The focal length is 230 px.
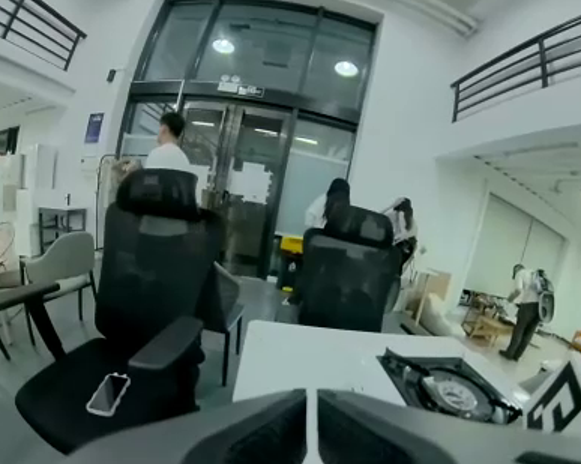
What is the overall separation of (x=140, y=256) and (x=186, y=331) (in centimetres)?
44.3

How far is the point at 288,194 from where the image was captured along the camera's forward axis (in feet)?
10.772

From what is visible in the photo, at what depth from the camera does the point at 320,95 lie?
10.405 ft

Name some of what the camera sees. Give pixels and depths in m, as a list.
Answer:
- stove (451, 386): 0.257 m

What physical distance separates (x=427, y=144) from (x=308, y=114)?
175.2 centimetres

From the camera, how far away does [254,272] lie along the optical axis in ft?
11.004

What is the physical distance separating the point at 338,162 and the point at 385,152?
67.2 centimetres

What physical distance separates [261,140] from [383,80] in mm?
1935

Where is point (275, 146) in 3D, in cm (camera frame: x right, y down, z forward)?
(-21.8, -121.2, 321.3)

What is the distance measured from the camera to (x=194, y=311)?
723mm

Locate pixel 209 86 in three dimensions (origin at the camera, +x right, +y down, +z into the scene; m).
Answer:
(-1.156, -2.102, 3.024)

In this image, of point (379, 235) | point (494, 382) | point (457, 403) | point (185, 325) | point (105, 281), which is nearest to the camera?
point (457, 403)

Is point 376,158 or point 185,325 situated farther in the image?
point 376,158

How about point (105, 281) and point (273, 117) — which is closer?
point (105, 281)

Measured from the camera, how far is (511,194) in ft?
10.078

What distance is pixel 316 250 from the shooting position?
105.9 centimetres

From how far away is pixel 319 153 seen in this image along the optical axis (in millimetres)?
3264

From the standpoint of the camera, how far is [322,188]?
329.3cm
